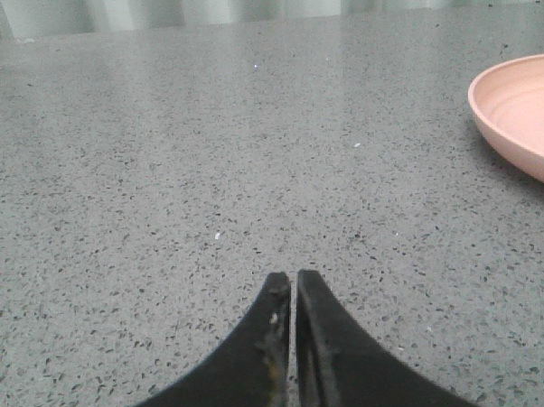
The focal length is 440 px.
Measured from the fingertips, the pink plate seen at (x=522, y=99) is 280 mm away.
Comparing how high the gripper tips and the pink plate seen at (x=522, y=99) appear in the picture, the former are lower.
